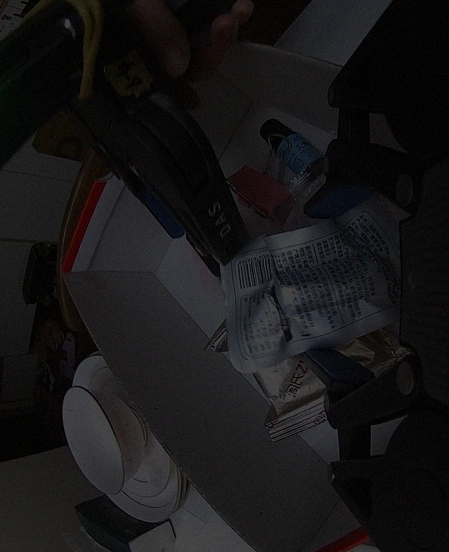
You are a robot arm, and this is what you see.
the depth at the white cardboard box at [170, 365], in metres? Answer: 0.234 metres
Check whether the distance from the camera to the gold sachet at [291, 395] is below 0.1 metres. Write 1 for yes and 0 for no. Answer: 0
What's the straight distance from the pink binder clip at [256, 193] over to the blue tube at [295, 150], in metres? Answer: 0.042 metres
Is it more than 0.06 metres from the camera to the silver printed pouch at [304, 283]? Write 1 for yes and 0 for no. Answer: 1
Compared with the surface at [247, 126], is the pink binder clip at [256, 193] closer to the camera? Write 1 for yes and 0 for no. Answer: 1
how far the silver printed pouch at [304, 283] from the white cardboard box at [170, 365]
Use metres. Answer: 0.136 metres
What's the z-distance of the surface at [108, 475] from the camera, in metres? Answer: 0.268 metres
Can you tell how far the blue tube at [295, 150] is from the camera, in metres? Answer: 0.213 metres
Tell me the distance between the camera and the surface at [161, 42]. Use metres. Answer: 0.094 metres
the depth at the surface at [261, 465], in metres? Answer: 0.188 metres
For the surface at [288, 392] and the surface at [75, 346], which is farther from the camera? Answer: The surface at [75, 346]
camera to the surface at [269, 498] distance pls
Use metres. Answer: 0.164 metres
